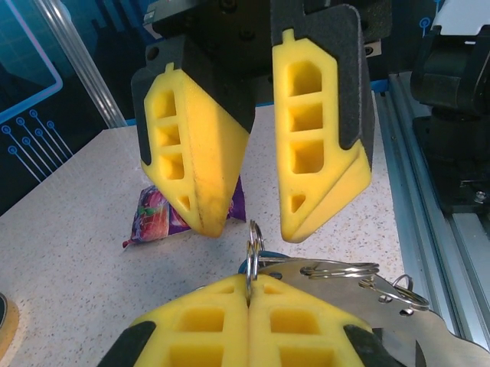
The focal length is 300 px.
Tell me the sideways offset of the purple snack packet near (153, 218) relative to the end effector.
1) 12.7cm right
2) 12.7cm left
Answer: 2
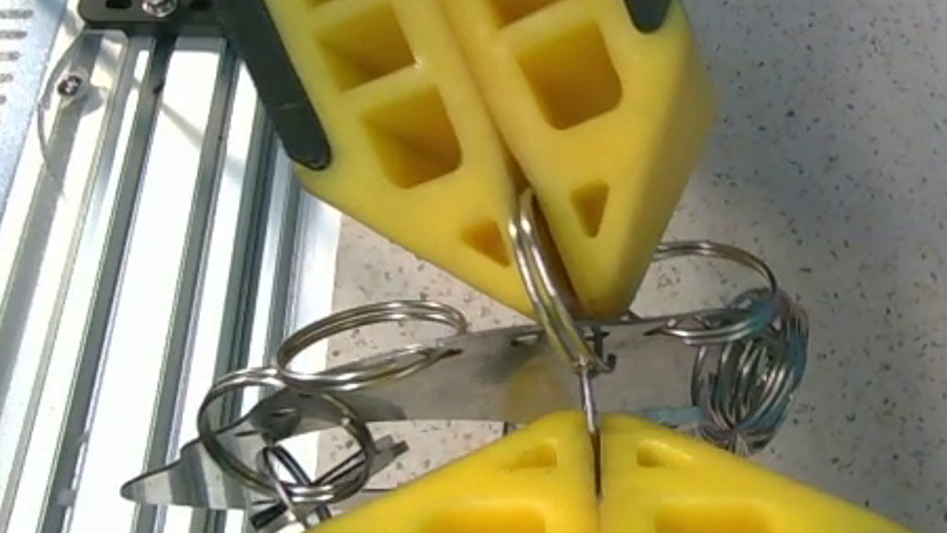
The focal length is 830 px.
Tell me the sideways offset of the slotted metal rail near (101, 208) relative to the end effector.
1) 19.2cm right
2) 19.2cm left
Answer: 2
